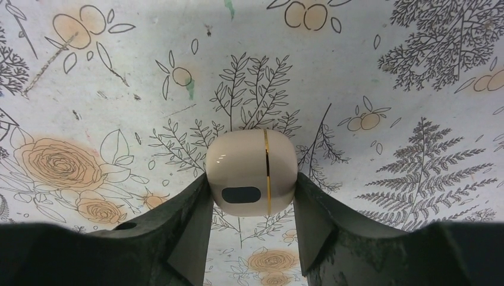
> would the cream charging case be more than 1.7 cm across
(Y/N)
Y.
